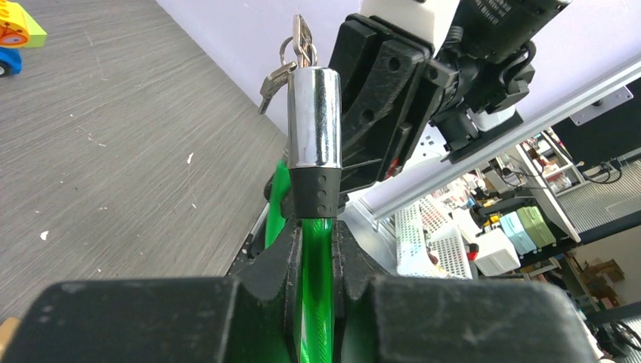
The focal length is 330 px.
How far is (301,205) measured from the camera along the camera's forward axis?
125mm

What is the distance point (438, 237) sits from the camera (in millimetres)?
1096

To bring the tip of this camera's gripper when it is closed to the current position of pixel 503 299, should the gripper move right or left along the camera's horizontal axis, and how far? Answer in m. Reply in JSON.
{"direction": "right", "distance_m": 0.022}

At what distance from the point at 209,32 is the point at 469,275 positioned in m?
0.924

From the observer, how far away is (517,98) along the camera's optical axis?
11.53 inches

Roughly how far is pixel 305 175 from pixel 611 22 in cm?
75.9

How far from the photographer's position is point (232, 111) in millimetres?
685

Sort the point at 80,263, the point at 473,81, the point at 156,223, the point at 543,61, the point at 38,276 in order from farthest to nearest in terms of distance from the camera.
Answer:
1. the point at 543,61
2. the point at 156,223
3. the point at 80,263
4. the point at 38,276
5. the point at 473,81

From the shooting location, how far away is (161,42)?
0.632 metres

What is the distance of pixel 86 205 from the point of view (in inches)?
14.87

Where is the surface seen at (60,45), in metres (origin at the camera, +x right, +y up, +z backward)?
(-0.371, 0.195, -0.460)

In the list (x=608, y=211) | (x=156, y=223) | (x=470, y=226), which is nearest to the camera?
(x=156, y=223)

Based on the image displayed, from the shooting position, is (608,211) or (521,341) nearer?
(521,341)

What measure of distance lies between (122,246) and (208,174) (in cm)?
18.9

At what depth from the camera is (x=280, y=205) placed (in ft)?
0.660

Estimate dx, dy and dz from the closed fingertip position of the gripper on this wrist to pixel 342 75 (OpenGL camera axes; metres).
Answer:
(0.016, 0.083, -0.049)

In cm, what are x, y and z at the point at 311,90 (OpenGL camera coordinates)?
(-0.3, 3.5, -12.4)

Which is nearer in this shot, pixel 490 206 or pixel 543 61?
pixel 543 61

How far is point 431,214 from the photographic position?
3.578ft

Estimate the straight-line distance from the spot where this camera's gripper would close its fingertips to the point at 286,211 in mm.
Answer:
54

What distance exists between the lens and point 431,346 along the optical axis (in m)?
0.030

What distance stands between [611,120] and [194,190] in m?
1.195

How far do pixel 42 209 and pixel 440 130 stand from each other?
1.730 feet

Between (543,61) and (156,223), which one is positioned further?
(543,61)

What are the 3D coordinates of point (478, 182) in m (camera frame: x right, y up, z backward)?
(0.614, 0.000, -1.261)

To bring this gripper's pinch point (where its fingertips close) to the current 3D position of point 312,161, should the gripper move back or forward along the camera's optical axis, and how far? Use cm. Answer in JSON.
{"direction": "back", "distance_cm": 2.7}

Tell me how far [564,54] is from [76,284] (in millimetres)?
813
